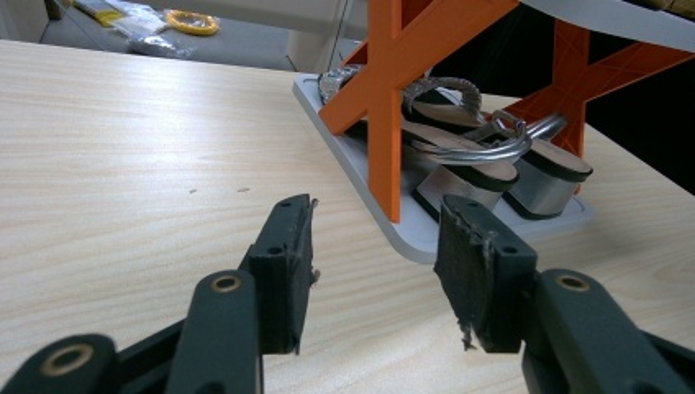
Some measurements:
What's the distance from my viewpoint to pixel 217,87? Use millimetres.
346 millimetres.
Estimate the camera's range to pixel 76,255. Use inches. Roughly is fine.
7 inches.
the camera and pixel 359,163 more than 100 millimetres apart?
Yes.
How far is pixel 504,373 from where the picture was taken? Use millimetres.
201 millimetres.
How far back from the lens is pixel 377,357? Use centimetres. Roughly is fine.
19 centimetres.
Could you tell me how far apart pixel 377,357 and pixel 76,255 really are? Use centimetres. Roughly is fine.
16 centimetres.
